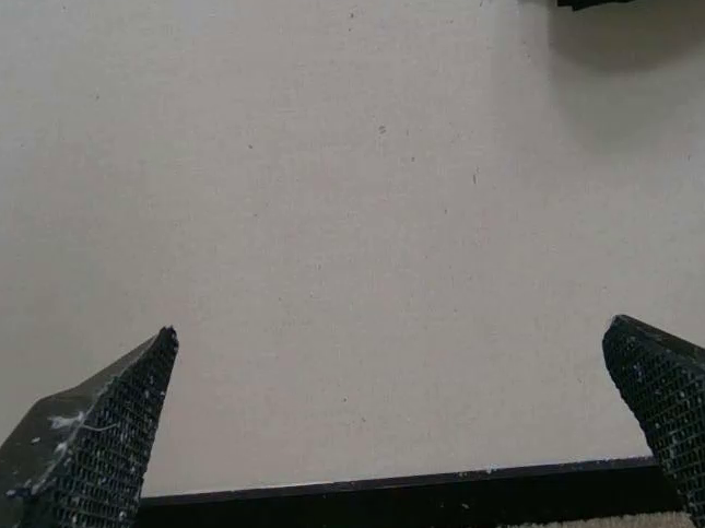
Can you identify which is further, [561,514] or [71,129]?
[561,514]

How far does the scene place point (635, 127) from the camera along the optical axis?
435 mm

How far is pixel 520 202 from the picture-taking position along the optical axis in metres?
0.456

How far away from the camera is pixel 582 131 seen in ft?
1.433

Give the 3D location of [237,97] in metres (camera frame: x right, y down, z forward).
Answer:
(-0.092, -0.100, 0.434)

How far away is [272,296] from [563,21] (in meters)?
0.294

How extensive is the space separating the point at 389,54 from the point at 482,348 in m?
0.219

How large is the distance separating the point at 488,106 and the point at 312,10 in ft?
0.492

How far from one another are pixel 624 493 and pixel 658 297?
16.9 cm

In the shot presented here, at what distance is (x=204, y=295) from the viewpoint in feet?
1.597

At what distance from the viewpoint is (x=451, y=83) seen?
0.427 meters

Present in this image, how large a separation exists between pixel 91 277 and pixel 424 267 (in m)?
0.304

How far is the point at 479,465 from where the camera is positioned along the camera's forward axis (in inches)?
21.27

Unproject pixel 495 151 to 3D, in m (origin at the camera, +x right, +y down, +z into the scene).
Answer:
(0.118, -0.069, 0.443)

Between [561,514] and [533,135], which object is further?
[561,514]

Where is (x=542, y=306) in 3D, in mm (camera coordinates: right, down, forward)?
(174, 30, 485)

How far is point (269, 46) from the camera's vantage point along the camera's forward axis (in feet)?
1.383

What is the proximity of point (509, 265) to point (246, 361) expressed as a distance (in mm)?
253

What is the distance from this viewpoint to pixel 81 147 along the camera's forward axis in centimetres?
44.8

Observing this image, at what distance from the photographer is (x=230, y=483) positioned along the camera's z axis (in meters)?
0.554
